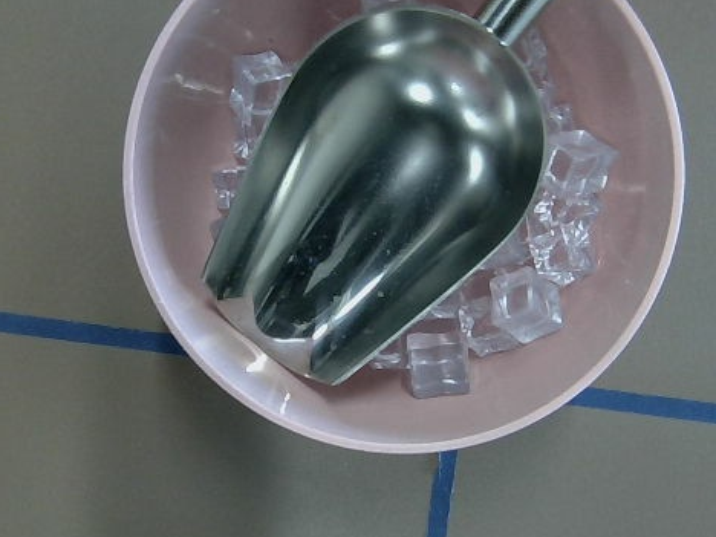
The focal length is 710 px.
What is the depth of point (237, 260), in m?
0.283
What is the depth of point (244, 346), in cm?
28.9
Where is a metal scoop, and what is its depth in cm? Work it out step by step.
Location: (374, 195)
Edges: (292, 78), (532, 198)
Apparent size = √((532 − 292)² + (198 − 78)²) = 268 px
Real size ≈ 9.8 cm
Distance from the camera = focal length × real size ÷ apparent size = 710 × 9.8 ÷ 268 = 26.0 cm
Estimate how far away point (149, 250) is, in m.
0.262
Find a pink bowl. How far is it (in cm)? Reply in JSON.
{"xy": [343, 429], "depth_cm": 26.5}
